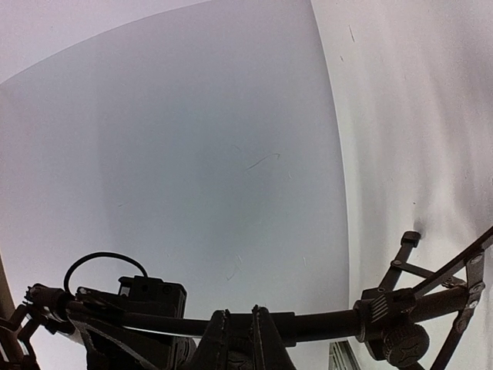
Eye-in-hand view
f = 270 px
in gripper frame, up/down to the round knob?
Down by 0.01 metres
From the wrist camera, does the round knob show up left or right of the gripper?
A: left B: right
B
